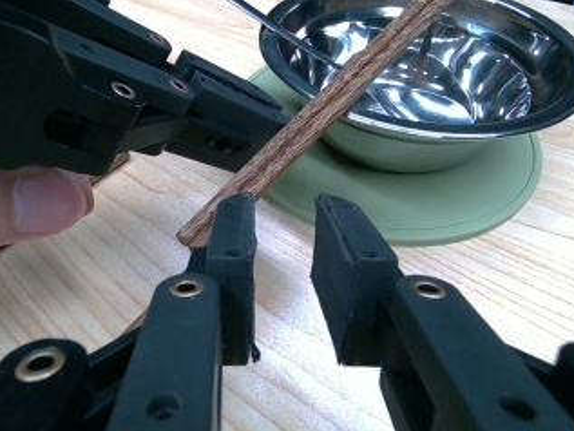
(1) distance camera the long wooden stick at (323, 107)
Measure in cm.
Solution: 12.7 cm.
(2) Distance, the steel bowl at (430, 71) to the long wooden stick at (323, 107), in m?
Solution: 0.118 m.
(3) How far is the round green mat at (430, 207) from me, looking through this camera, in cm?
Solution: 17.9 cm.
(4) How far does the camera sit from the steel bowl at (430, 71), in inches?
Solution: 8.5 in.
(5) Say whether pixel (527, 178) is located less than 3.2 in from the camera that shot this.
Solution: Nope.
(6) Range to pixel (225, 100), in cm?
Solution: 11.2 cm.
